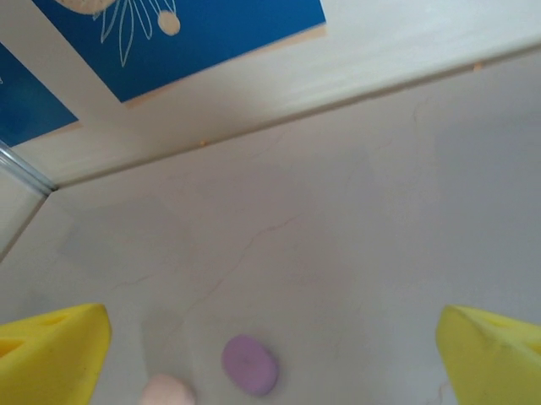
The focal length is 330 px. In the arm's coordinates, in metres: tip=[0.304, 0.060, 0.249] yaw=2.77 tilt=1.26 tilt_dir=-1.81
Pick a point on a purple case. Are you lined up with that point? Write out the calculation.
Purple case: pixel (249, 364)
Going straight down, the gripper lands: below the picture
Offset right in the picture ≈ -0.116 m
Offset up in the picture ≈ 0.065 m
Picture right, in the arm's axes = (cos(yaw), sin(yaw)) = (cos(2.77), sin(2.77)) = (-0.932, 0.363)
Picture up, in the arm's axes = (-sin(yaw), cos(yaw)) = (-0.363, -0.932)
Move = offset right × picture right + offset up × picture up = -0.116 × (-0.932, 0.363) + 0.065 × (-0.363, -0.932) = (0.085, -0.103) m
Goal = tip + move = (0.304, 0.060) + (0.085, -0.103) = (0.389, -0.043) m
Length of the move = √(0.085² + (-0.103)²) = 0.134 m
Lined up (within 0.02 m)? 0.134 ≥ 0.02, so no
